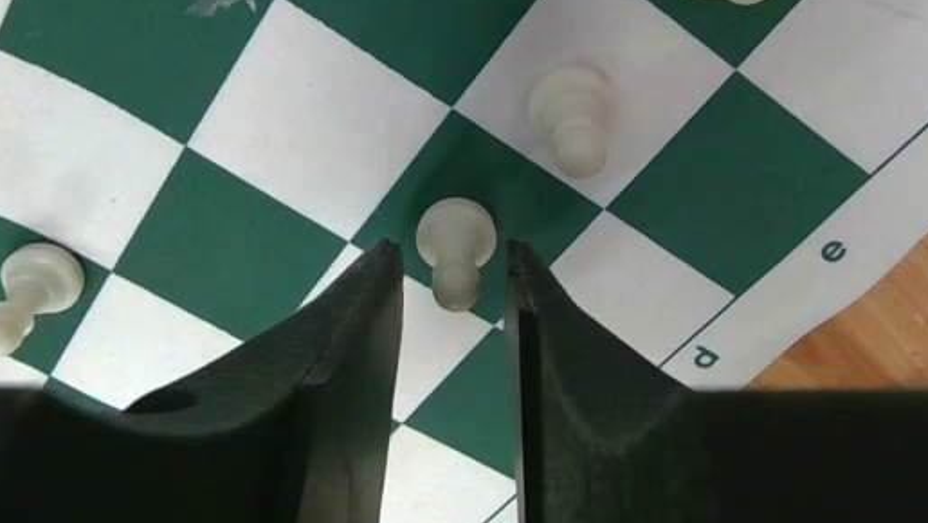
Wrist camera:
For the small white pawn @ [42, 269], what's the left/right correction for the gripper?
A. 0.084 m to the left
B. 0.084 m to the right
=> A
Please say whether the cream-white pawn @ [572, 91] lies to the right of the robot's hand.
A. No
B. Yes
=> B
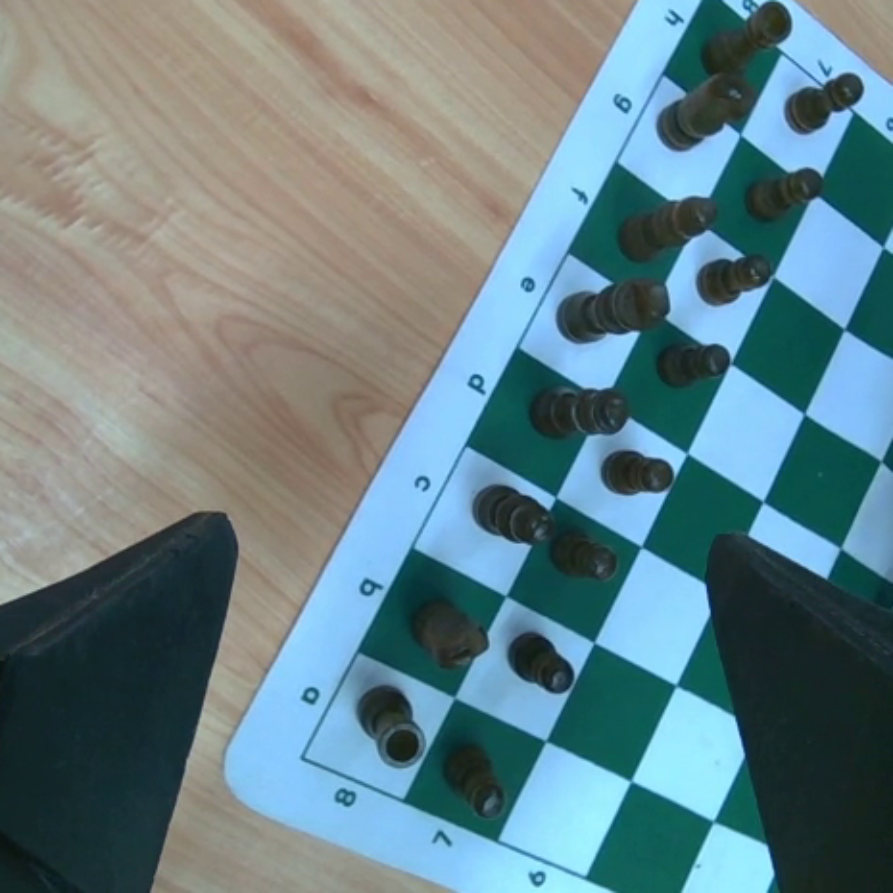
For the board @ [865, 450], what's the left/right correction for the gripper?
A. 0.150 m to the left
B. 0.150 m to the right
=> B
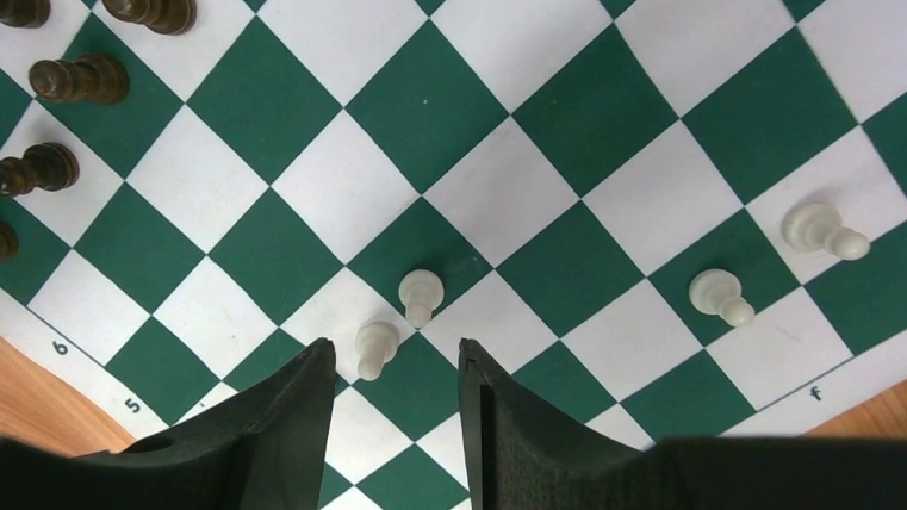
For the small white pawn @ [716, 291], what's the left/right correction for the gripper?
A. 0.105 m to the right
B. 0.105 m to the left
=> A
